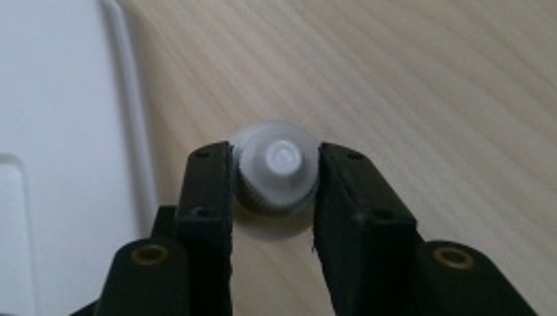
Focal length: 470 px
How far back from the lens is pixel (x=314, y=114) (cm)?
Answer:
Roughly 18.1 cm from the viewpoint.
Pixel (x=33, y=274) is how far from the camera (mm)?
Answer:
Approximately 139 mm.
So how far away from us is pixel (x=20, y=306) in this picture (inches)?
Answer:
It's roughly 5.4 in from the lens.
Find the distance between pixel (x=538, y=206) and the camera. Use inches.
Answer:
It's about 7.2 in away.
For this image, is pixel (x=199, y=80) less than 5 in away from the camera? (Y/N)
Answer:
N
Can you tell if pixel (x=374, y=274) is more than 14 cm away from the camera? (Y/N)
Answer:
N
